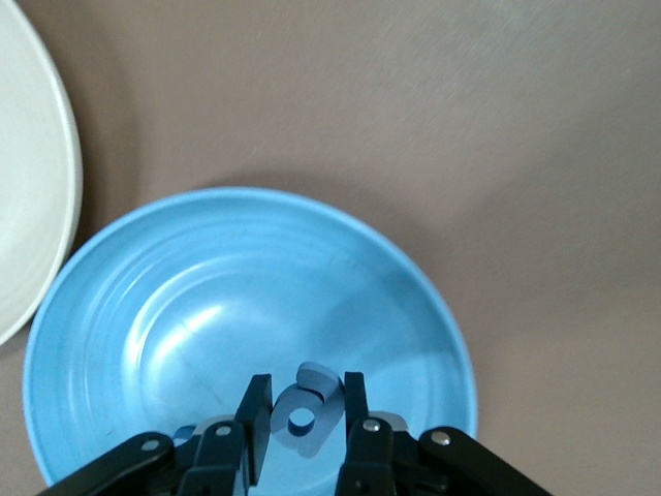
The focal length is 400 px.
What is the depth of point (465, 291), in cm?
18.5
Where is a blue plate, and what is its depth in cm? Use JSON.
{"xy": [212, 288], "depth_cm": 18.7}
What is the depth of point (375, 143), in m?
0.176
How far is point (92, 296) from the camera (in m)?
0.179
